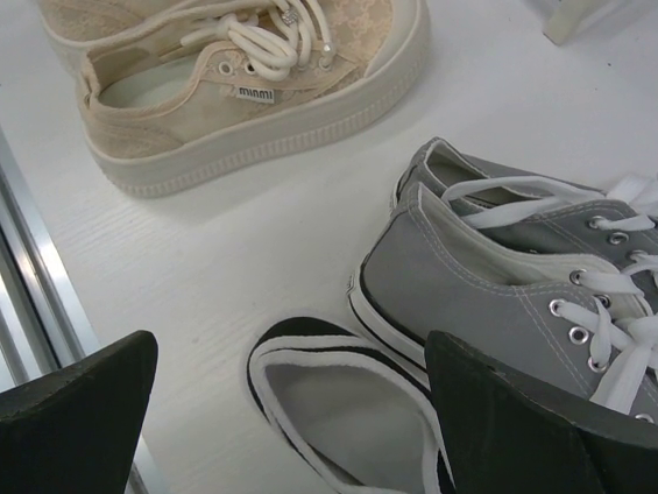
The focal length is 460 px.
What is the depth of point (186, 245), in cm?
31.7
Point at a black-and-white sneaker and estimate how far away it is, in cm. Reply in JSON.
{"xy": [359, 418], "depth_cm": 28.1}
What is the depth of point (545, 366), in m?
0.219
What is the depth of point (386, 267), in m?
0.242
